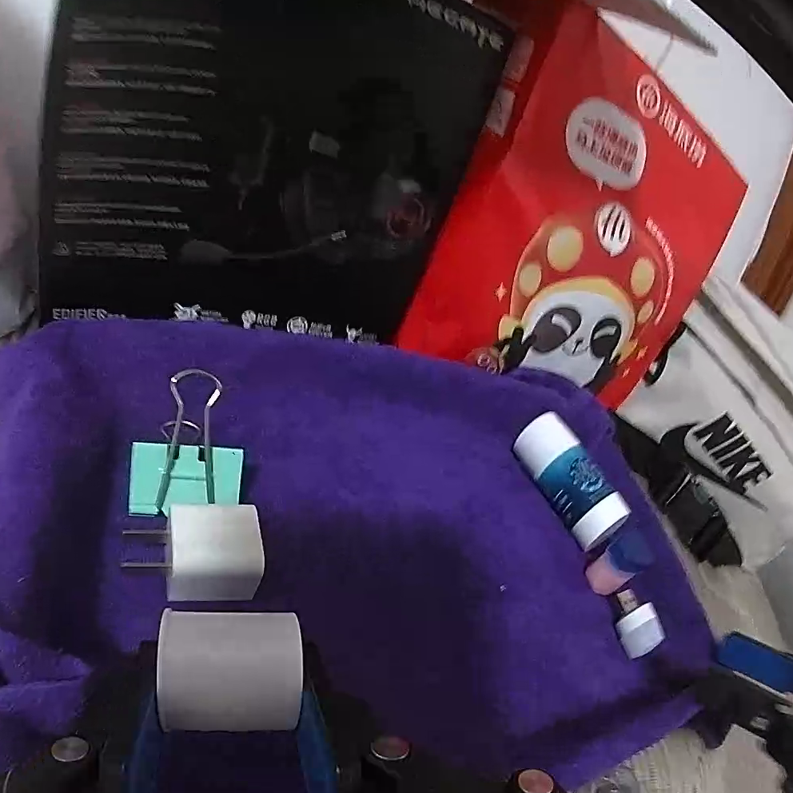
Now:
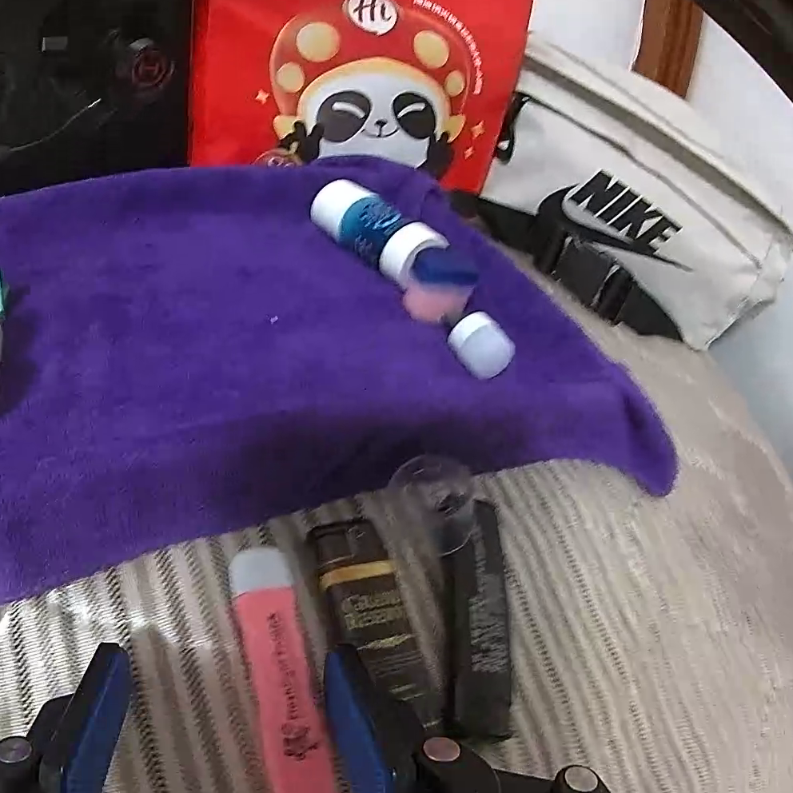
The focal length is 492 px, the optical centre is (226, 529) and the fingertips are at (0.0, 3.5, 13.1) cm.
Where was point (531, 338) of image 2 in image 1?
[666, 615]
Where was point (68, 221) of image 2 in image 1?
[295, 384]
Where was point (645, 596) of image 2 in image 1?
out of view
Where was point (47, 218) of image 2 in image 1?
[276, 372]
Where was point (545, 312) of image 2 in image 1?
[685, 596]
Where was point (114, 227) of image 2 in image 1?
[340, 405]
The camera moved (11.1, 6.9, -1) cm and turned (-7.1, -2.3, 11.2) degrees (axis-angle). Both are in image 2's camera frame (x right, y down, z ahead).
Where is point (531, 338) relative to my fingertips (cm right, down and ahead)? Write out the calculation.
Match in image 1: (666, 615)
Lens distortion: too large to triangulate
Depth ~ 19.3 cm
Right of the camera ~ 14.9 cm
Down from the camera ~ -9.4 cm
From the fingertips = (right, down, depth) - fingertips = (14.9, -9.4, 19.3) - (0.0, 3.5, 13.1) = (14.9, -12.9, 6.2) cm
Would closing now pinch that exact spot? no
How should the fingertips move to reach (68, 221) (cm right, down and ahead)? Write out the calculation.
Match in image 1: (295, 384)
Lens distortion: too large to triangulate
Depth ~ 22.2 cm
Right of the camera ~ -8.7 cm
Down from the camera ~ -17.0 cm
From the fingertips = (right, down, depth) - fingertips = (-8.7, -17.0, 22.2) - (0.0, 3.5, 13.1) = (-8.7, -20.5, 9.1) cm
Would closing now pinch that exact spot? no
